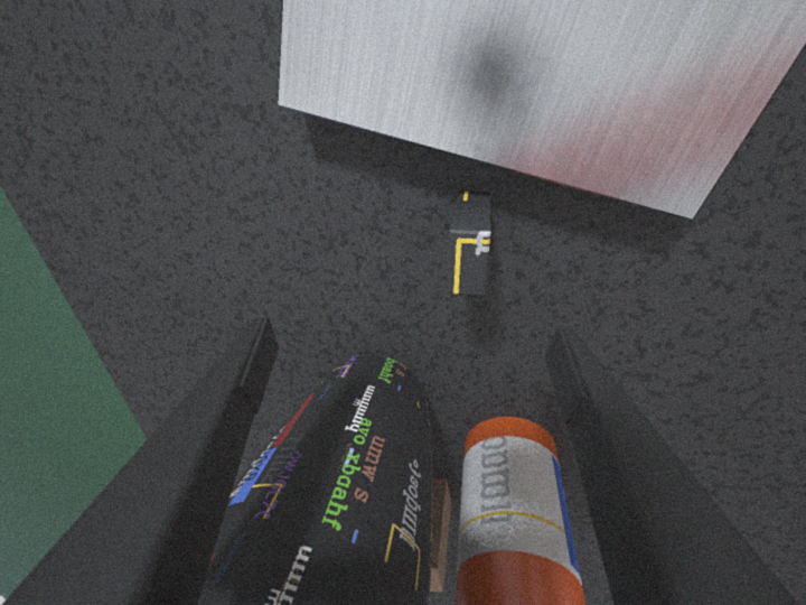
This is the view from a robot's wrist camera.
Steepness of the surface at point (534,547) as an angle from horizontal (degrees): 90°
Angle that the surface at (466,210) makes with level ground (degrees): 90°
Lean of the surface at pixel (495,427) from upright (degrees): 0°
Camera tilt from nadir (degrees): 31°
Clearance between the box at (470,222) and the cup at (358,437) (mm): 71 millimeters
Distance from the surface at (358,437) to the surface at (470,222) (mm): 98 millimeters
